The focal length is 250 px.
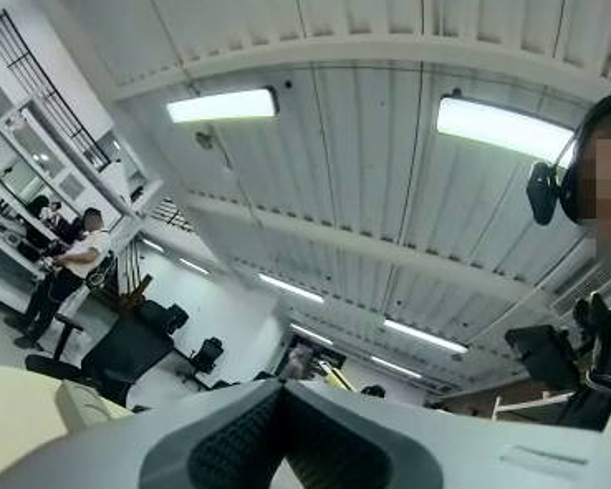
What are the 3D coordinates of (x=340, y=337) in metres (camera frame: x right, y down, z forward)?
(0.832, 2.151, 5.581)

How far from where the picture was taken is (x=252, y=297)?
5.610m

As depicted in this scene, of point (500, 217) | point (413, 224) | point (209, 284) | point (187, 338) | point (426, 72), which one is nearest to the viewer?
point (426, 72)

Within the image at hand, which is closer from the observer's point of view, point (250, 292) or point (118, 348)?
point (118, 348)

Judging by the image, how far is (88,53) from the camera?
1.861 metres

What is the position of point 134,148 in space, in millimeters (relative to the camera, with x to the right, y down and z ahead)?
(-2341, -1372, 2887)

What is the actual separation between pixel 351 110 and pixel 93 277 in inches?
107.88

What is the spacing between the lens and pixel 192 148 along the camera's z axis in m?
2.828

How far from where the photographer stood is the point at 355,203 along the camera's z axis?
2.451 metres

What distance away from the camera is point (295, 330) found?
5990mm

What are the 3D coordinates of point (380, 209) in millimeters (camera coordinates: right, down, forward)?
(717, -335, 2364)

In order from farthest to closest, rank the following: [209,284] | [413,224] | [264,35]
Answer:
[209,284], [413,224], [264,35]

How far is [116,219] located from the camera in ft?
9.921

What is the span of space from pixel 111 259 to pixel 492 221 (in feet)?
11.525

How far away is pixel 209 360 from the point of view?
483.1 centimetres

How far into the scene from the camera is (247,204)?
10.805ft

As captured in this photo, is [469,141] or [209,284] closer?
[469,141]

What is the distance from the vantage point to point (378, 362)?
211.90 inches

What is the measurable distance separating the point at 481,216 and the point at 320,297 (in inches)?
100.42

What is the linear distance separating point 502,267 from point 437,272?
25.12 inches

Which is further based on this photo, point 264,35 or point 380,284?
point 380,284

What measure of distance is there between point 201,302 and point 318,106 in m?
5.252

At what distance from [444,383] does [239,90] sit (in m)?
6.902
